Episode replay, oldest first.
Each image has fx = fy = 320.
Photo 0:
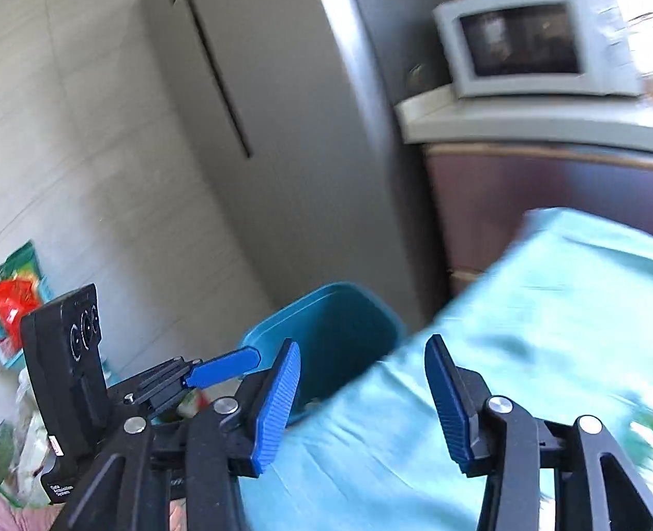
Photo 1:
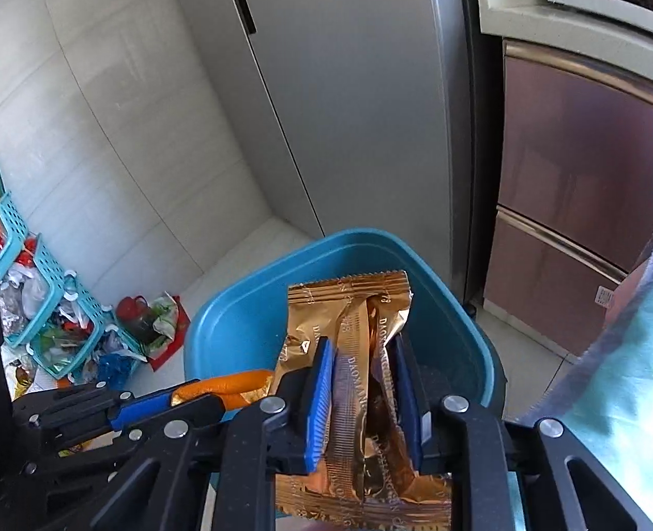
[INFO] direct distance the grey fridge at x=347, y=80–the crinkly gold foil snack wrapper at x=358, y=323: 502mm
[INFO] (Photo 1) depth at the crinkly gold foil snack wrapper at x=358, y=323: 126mm
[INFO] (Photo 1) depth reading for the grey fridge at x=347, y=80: 489mm
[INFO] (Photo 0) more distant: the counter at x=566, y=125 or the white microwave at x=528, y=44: The white microwave
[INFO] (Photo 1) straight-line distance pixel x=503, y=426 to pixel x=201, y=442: 80mm
